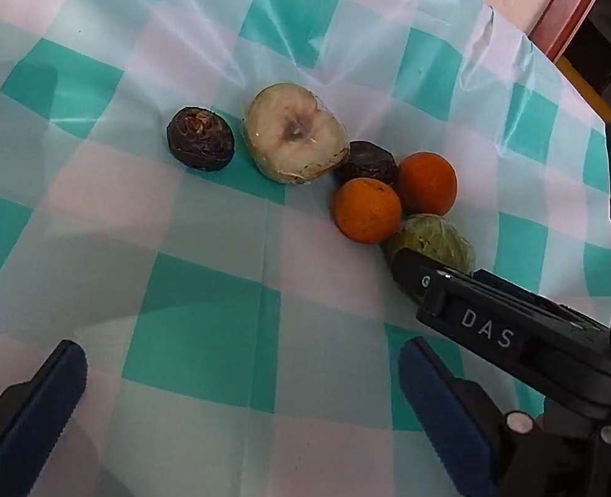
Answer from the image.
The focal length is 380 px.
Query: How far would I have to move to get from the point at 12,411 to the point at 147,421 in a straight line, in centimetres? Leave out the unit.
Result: 5.3
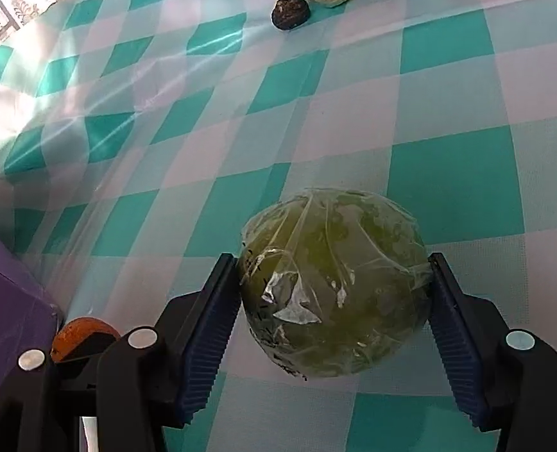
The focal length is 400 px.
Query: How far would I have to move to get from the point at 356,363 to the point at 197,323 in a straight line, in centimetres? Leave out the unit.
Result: 4.4
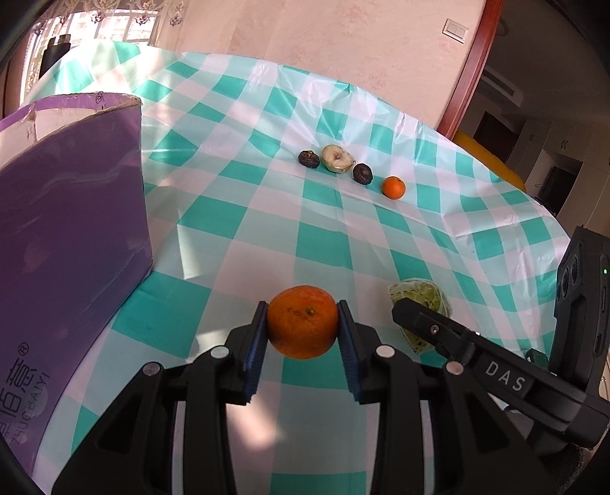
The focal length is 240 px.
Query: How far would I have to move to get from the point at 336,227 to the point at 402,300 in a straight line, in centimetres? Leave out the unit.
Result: 14.1
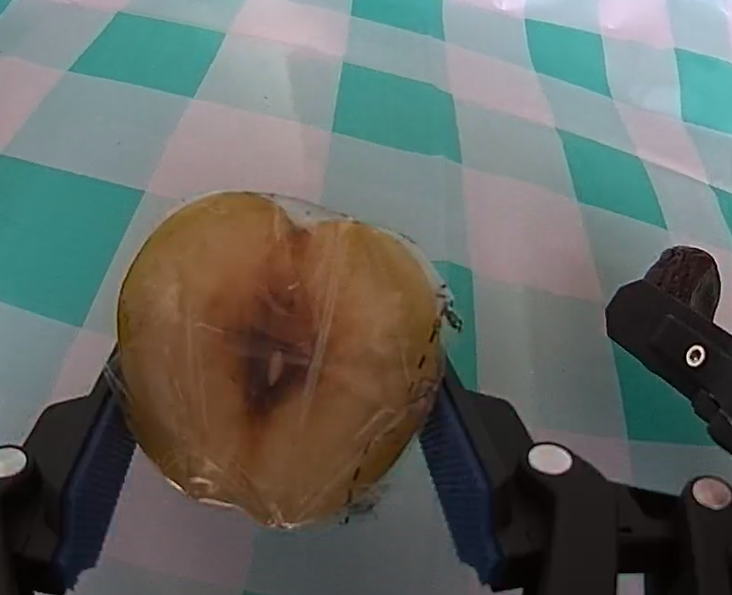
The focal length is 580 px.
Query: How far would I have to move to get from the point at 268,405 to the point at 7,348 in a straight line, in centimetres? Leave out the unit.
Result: 8.9
